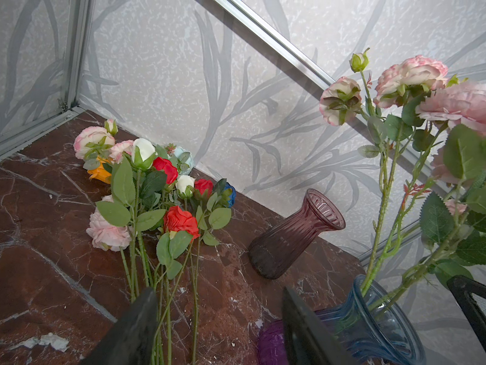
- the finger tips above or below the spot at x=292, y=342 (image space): above
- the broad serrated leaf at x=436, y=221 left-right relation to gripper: right
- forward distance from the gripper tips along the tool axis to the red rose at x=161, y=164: 32.9 centimetres
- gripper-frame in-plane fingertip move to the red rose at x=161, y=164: 11.1 centimetres left and 6.9 centimetres down
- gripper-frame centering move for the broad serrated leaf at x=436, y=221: 30.2 centimetres right and 8.3 centimetres down
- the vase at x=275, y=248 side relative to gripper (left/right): right
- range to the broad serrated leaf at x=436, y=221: 27.9 centimetres
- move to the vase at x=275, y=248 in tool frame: 13.3 centimetres right, 24.8 centimetres down and 28.9 centimetres forward
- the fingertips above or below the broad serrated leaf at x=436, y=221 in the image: below
